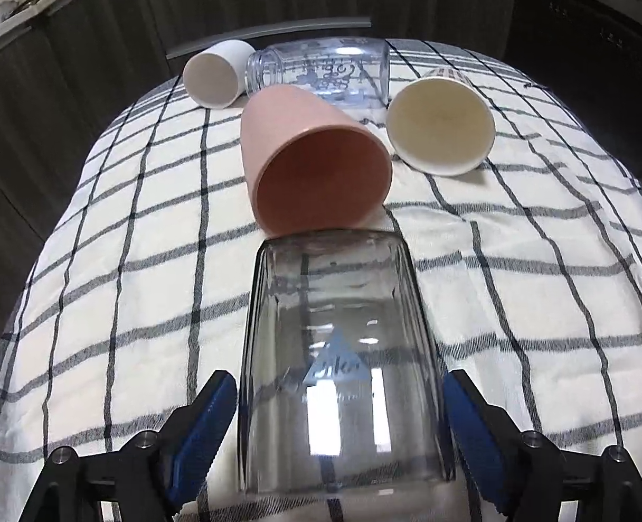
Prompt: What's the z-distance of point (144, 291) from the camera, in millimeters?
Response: 178

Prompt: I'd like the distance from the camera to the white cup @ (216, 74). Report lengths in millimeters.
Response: 274

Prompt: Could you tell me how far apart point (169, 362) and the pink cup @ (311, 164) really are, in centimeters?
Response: 13.2

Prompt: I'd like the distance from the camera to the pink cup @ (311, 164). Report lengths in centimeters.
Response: 17.8

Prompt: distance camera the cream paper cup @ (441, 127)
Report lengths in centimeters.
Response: 19.4

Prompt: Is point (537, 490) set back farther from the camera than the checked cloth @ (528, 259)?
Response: no

